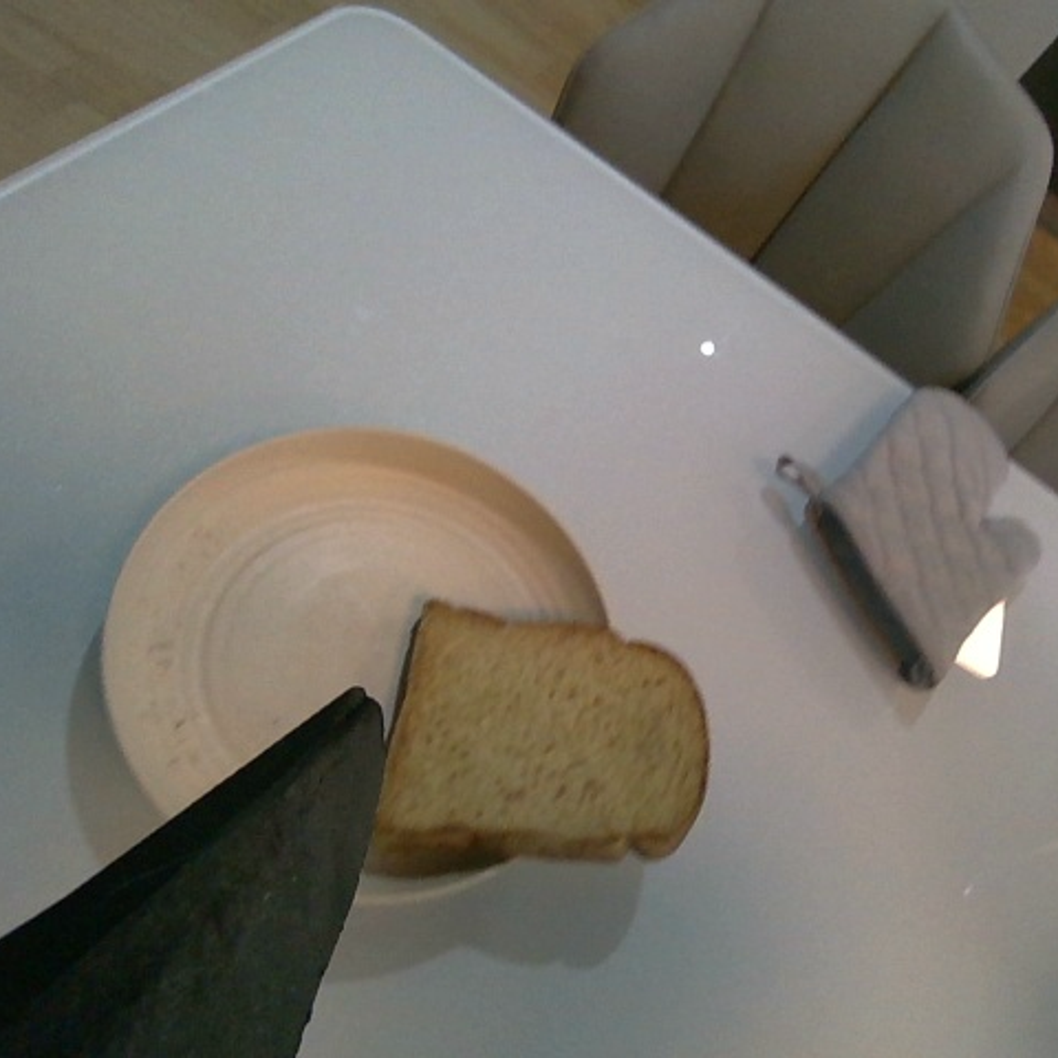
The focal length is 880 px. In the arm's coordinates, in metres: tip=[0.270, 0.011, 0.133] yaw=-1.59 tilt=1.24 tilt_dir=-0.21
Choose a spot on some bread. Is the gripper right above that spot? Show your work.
Bread: pixel (541, 743)
Spot straight below the gripper: (248, 1054)
Gap right in the image ≈ 0.079 m
Gap up in the image ≈ 0.119 m
Image right, in the arm's axes = (cos(yaw), sin(yaw)) = (cos(-1.59), sin(-1.59)) = (-0.019, -1.000)
Image up, in the arm's axes = (-sin(yaw), cos(yaw)) = (1.000, -0.019)
Move = gap right × image right + gap up × image up = 0.079 × (-0.019, -1.000) + 0.119 × (1.000, -0.019) = (0.117, -0.081) m
Target = tip + move = (0.270, 0.011) + (0.117, -0.081) = (0.387, -0.070) m
Distance to move = √(0.117² + (-0.081)²) = 0.142 m
Lined up (within 0.02 m)? 0.142 ≥ 0.02, so no
